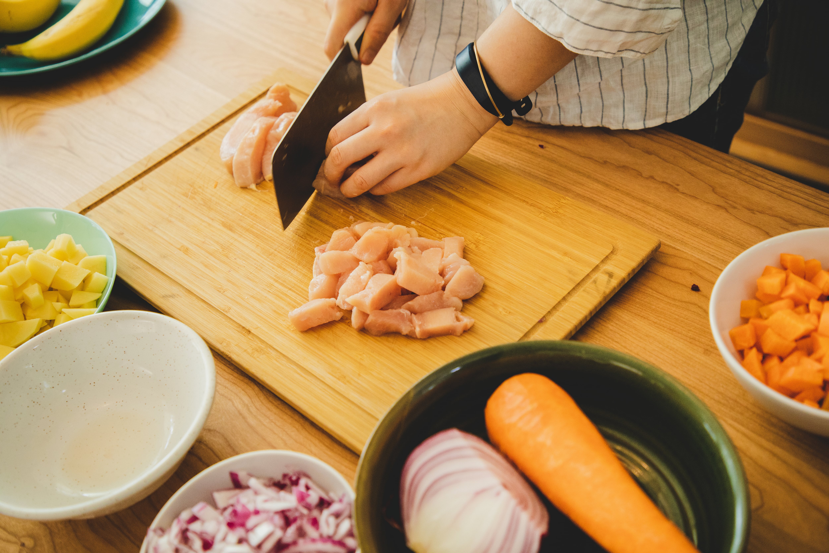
farther of the spot at column 89, row 69 and the bamboo cutting board near column 273, row 267	the spot at column 89, row 69
camera proximity the spot at column 333, row 306 vs the spot at column 182, row 406	the spot at column 182, row 406
the cleaver knife near column 317, row 126 depth	0.761m
depth to the spot at column 611, row 307	0.684m
the bamboo cutting board near column 273, row 267 / the spot at column 182, row 406 distance	0.185m
